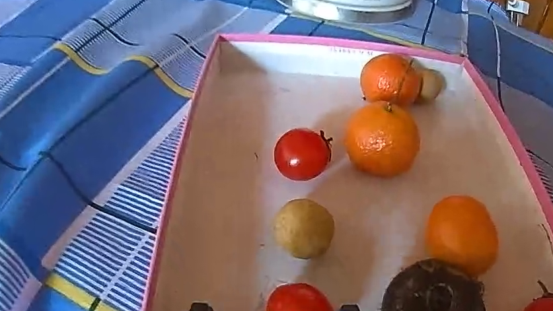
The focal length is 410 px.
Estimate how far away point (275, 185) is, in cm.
21.1
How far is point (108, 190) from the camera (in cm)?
20.8
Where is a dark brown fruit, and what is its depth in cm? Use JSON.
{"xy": [431, 304], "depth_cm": 14.4}
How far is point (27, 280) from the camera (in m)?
0.16
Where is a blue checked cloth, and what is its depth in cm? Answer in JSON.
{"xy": [2, 128], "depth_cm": 22.4}
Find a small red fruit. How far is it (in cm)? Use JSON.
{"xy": [302, 152], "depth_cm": 20.0}
